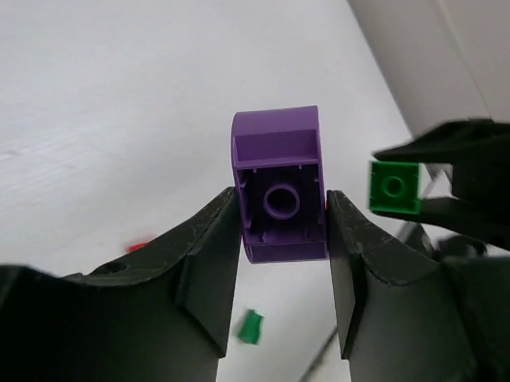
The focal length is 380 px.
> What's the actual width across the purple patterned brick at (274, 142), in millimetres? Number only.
32
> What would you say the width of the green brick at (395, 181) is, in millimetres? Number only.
31
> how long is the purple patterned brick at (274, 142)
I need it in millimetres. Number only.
59
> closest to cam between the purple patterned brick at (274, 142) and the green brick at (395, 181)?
purple patterned brick
